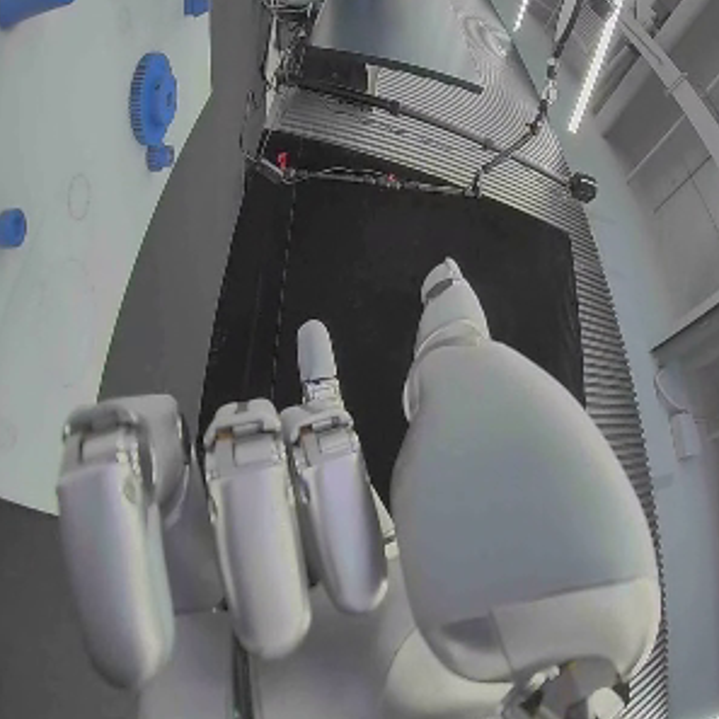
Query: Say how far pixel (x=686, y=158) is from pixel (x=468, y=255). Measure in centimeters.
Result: 237.1 cm
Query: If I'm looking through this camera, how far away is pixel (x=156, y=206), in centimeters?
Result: 28.2 cm
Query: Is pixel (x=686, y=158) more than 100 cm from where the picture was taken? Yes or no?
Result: yes
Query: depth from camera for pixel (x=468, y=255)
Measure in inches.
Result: 48.2 in
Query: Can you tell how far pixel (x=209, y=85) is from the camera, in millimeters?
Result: 337 mm
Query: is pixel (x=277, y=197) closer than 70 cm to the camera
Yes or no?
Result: no
